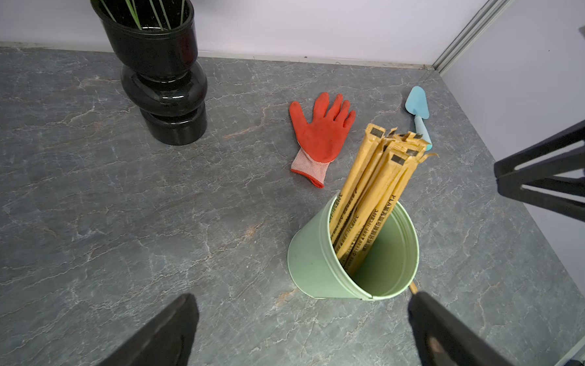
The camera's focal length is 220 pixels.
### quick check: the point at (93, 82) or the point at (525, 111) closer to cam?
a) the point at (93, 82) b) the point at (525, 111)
a

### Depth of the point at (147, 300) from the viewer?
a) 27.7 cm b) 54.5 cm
a

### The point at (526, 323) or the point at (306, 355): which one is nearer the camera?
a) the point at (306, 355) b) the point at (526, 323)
a

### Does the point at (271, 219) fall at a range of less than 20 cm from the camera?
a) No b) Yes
a

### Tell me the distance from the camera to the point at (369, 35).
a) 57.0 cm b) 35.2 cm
a

